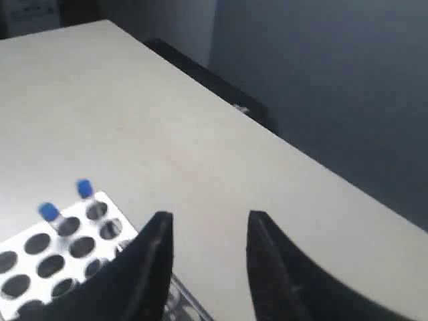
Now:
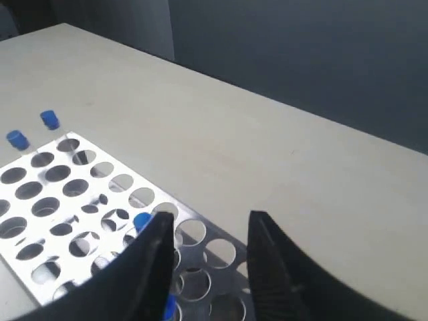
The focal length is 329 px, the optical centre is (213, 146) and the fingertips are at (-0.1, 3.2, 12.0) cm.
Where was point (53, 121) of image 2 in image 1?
[86, 191]
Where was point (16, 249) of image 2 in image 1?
out of view
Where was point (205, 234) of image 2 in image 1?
out of view
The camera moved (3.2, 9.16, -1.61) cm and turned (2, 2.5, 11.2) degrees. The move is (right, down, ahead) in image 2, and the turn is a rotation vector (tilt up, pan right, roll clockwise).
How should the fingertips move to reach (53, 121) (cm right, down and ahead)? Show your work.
Match in image 1: (86, 191)
Lens distortion: small
Without the rotation = (86, 191) rotated by (-2, -2.5, -11.2) degrees = (81, 229)
Disparity in y = 229 − 121 = 108 px
Pixels from centre = 229 − 146 = 83 px
Depth = (focal length × move down − pixels from centre × move ahead) ÷ disparity = (329 × 9.16 − 83 × (-1.61)) ÷ 108 = (3013.64 − (-133.63)) ÷ 108 = 3147.27 ÷ 108 = 29.1 cm
Right of the camera ≈ -14.0 cm
Down from the camera ≈ -2.2 cm
Offset = (right, down, depth) − fingertips = (-14.0, -2.2, 29.1) − (-0.1, 3.2, 12.0) = (-13.9, -5.4, 17.1) cm
If I closed now, would that point be between the fingertips? no
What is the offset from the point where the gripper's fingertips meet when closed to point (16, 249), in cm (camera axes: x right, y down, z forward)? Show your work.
Match in image 1: out of view, so can't triangulate
Estimated depth ≈ 22.7 cm
Right of the camera ≈ -13.4 cm
Down from the camera ≈ 7.0 cm
Offset = (right, down, depth) − fingertips = (-13.4, 7.0, 22.7) − (-0.1, 3.2, 12.0) = (-13.3, 3.8, 10.7) cm
If I closed now, would that point be between the fingertips? no
